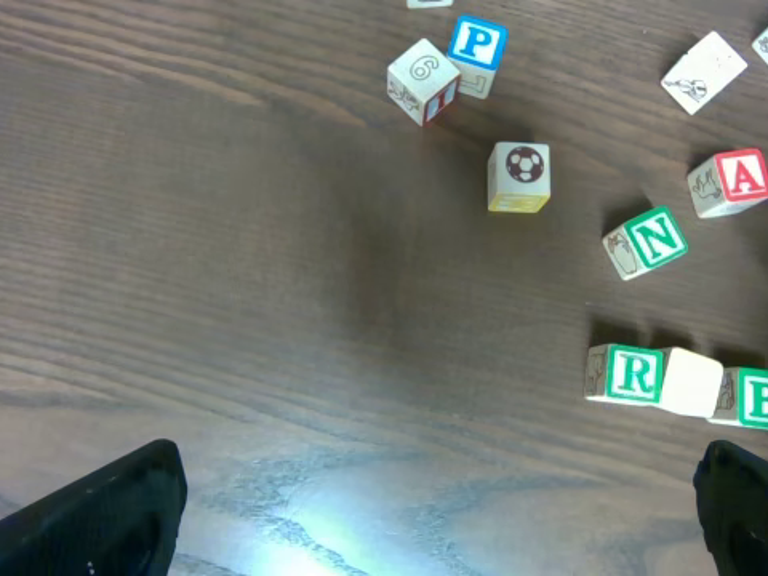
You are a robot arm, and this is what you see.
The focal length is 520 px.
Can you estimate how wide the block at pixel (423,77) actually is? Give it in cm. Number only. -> 4
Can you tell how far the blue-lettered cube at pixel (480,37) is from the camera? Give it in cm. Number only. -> 30
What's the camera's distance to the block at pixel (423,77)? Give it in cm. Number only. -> 29
